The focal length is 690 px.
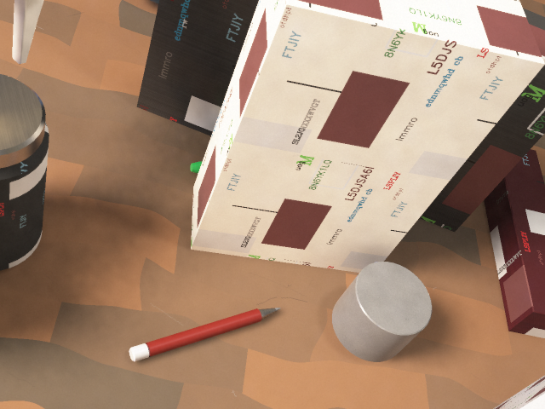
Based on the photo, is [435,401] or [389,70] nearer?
[389,70]

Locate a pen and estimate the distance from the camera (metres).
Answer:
(198, 333), 0.464 metres

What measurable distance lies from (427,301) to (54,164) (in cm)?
29.4

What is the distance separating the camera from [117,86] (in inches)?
23.11

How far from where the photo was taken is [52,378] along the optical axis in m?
0.425

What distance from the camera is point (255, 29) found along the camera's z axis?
405 millimetres

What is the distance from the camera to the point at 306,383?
1.565 ft

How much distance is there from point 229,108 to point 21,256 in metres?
0.169

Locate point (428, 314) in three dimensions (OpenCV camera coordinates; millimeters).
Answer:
(109, 77, 485)

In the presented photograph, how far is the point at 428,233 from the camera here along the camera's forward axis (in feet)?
1.953

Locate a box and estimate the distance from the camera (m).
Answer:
[353, 123], 0.409 m

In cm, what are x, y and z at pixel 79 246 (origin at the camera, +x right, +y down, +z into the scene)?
(-13.7, 3.0, 48.5)

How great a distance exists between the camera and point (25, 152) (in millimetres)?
375

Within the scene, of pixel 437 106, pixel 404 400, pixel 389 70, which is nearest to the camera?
pixel 389 70

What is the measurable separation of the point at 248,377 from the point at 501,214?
0.279 metres

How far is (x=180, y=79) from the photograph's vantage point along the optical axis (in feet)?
1.789

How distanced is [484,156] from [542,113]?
0.184ft

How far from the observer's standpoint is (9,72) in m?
0.560
